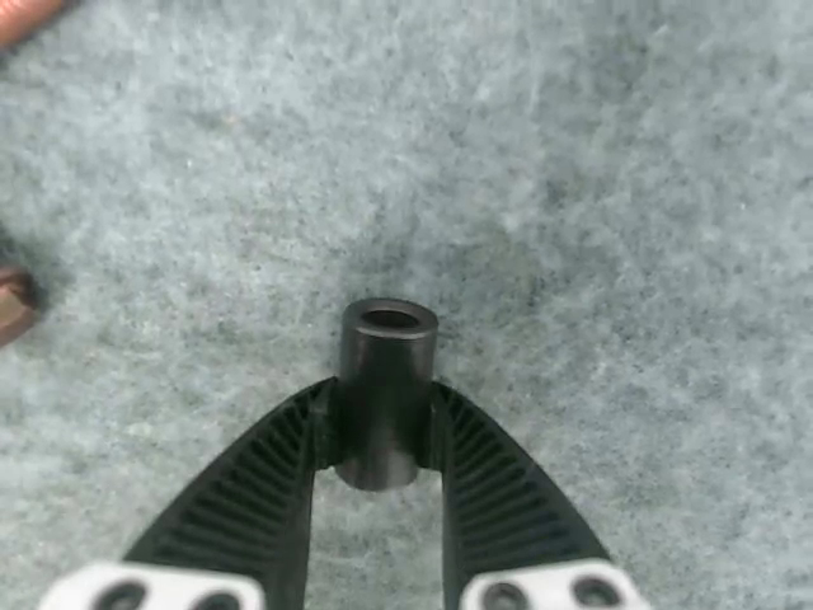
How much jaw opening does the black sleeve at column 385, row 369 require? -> 1.7 centimeters
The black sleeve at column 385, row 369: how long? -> About 3.9 centimeters.
